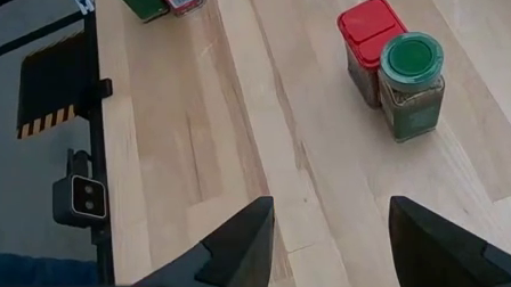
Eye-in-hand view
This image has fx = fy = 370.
In 3D, how far are the fingertips from the green-lidded jar at 412,57?

about 19 cm

